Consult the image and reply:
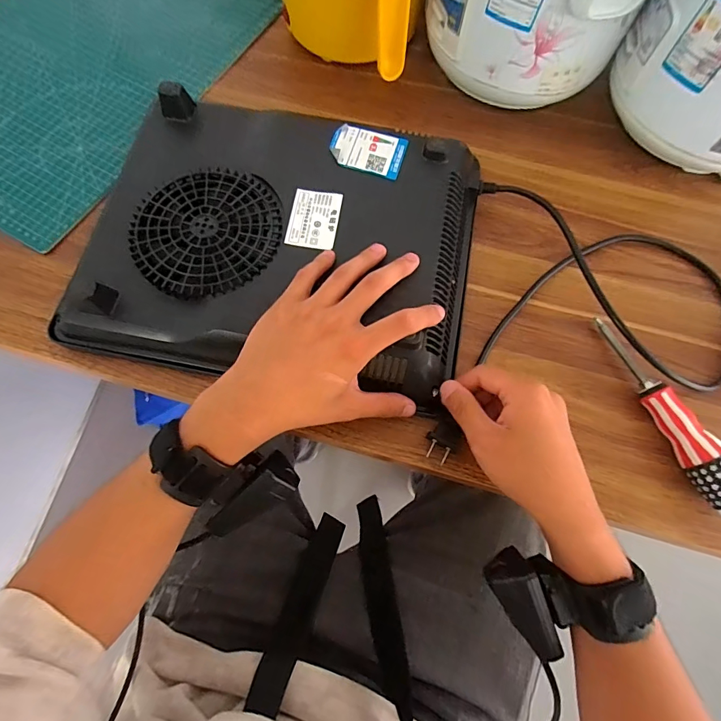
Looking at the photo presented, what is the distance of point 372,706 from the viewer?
1.286 ft

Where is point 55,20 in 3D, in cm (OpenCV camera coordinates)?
(-34.5, -38.5, 46.8)

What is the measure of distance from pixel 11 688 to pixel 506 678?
0.418 meters

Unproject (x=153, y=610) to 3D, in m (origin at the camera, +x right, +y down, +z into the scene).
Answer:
(-0.230, 0.278, 0.460)

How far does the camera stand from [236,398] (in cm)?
27.2

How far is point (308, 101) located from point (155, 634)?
59.7 centimetres

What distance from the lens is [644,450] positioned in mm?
348

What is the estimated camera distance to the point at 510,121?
47.0 cm

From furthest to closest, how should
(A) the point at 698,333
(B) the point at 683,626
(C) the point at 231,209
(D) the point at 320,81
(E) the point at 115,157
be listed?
1. (B) the point at 683,626
2. (D) the point at 320,81
3. (E) the point at 115,157
4. (A) the point at 698,333
5. (C) the point at 231,209

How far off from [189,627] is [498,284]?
46.8cm

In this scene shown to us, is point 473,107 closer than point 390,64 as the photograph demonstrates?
No

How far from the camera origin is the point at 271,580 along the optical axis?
17.40 inches

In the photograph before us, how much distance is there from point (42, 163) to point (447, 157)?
40.2cm

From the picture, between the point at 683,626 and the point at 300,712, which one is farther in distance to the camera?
the point at 683,626

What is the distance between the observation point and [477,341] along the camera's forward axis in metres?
0.373

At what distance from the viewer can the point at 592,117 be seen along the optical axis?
0.461m

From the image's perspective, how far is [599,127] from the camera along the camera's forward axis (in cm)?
45.7

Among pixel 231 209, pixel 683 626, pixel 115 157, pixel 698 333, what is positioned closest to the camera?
pixel 231 209

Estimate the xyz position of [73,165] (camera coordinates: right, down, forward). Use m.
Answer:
(-0.289, -0.197, 0.417)

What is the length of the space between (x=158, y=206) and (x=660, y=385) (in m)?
0.444

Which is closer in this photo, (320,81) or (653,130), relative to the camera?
(653,130)

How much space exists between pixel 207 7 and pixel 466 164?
1.261 ft

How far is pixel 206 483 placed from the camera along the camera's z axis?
265 millimetres
